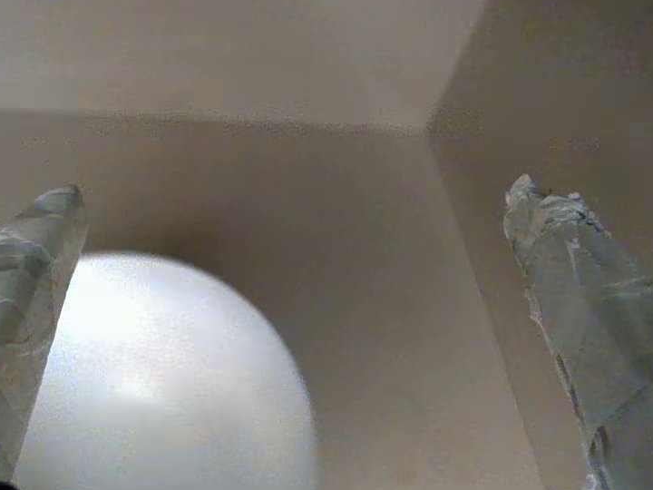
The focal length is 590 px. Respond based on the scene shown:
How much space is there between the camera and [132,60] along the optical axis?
0.29 meters

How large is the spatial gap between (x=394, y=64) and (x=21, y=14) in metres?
0.19

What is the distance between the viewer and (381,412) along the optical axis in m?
0.24

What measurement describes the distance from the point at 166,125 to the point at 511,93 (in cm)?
17.8

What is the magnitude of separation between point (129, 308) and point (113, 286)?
0.01m

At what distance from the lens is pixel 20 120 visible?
298 millimetres

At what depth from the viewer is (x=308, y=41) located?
0.988 ft

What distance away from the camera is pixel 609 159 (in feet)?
0.70

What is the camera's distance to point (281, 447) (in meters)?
0.18

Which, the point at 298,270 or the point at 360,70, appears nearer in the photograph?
the point at 298,270

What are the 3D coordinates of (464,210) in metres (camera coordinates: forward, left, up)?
(0.306, -0.068, 0.018)

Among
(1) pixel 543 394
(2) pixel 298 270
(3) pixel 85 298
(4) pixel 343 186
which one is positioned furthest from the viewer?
(4) pixel 343 186

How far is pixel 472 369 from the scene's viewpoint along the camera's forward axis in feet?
0.86

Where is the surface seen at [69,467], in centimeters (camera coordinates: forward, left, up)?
(19.2, 8.8, -7.6)

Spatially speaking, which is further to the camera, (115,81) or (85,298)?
(115,81)

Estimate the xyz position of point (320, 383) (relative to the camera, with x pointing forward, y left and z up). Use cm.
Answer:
(24.4, 0.4, -5.7)

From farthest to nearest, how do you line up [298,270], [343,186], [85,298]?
[343,186] > [298,270] > [85,298]

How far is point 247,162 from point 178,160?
37 mm

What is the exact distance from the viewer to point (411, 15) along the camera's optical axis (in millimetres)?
300

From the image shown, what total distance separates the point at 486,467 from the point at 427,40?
20.7cm

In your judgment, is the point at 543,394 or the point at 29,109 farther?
the point at 29,109

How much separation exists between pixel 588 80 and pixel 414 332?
0.12 m

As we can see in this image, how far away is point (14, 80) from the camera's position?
29.0cm
